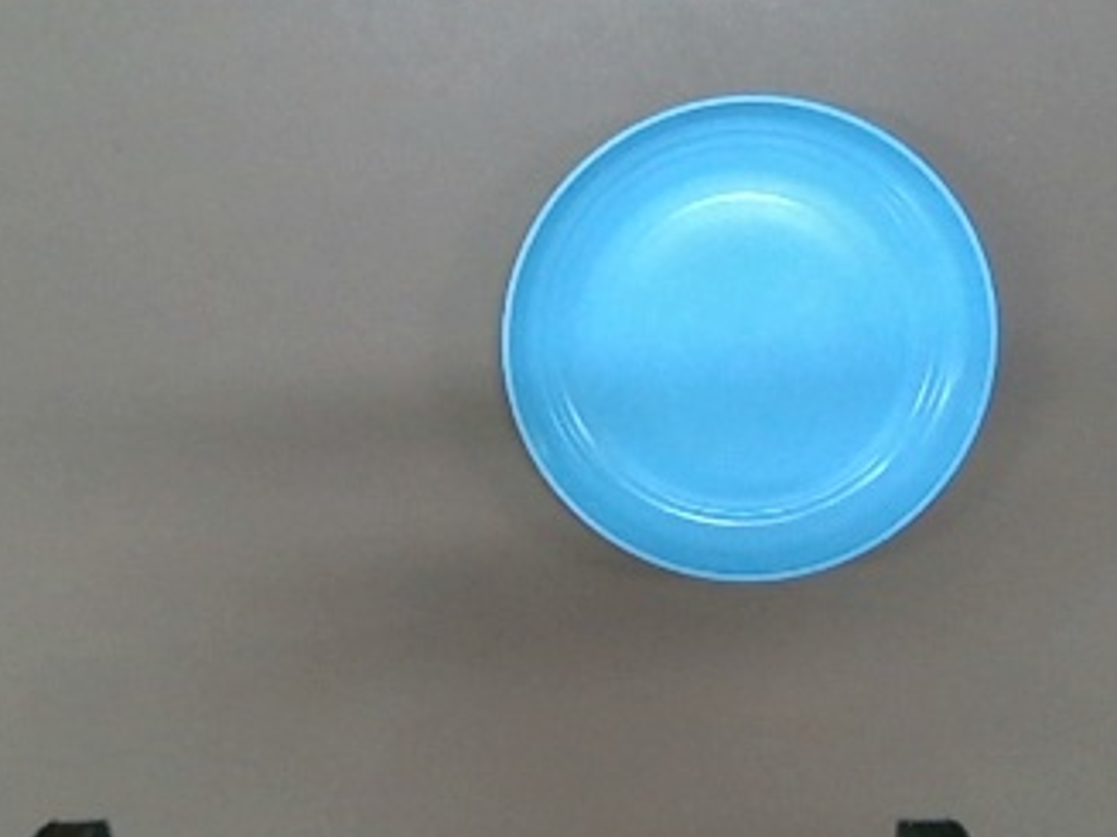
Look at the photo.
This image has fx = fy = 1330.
[request] Could you tell me the width of the blue plate?
[reply] Approx. 19.7 cm.
[request] Give the depth of the blue plate relative to the camera.
[reply] Approx. 54.3 cm.
